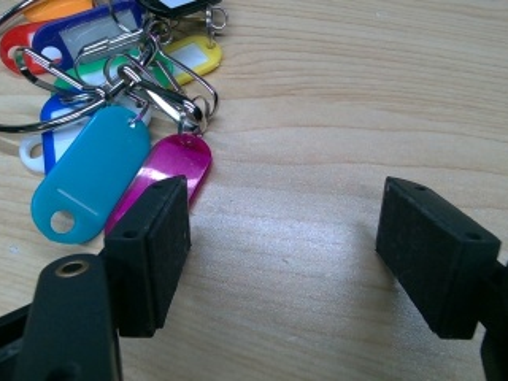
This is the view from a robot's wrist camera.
If you swept your gaze across the photo from one side edge to the other, which edge, left or right, should you start from to reach the light blue tag near 80,189 as early as possible?
=> left
In the camera image, is it false that the light blue tag near 80,189 isn't on the pink tag near 181,156's right?
=> no
